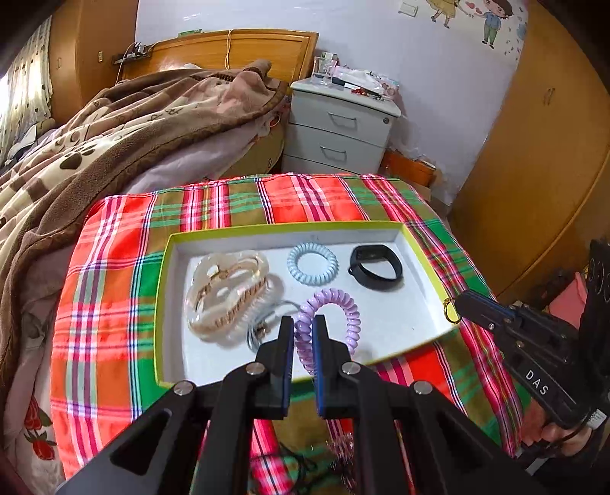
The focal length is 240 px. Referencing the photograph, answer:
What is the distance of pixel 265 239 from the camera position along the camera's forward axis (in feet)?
0.818

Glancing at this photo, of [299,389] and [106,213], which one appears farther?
[106,213]

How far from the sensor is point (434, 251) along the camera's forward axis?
303 mm

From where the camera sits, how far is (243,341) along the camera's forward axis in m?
0.189

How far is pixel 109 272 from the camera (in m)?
0.200

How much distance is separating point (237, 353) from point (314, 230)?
15.1cm

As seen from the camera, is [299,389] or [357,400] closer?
[357,400]

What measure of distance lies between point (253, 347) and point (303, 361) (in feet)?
0.227

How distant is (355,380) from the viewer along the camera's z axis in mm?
72

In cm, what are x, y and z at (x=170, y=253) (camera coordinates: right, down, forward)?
(-13.0, -0.9, 20.7)

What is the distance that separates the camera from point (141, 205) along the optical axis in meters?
0.268

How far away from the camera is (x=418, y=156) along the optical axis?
3.280 ft

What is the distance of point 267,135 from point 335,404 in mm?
837

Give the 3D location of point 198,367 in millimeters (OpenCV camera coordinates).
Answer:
(-86, 88, 167)

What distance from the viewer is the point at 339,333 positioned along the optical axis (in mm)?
209

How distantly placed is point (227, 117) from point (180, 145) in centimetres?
18.1

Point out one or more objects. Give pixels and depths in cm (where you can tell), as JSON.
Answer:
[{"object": "blue coil tie", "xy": [313, 264]}, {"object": "yellow-rimmed tray", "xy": [161, 305], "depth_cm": 17.2}, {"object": "purple coil hair tie", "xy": [331, 316]}]

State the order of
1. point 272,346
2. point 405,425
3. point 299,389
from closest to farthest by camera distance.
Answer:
point 405,425
point 272,346
point 299,389
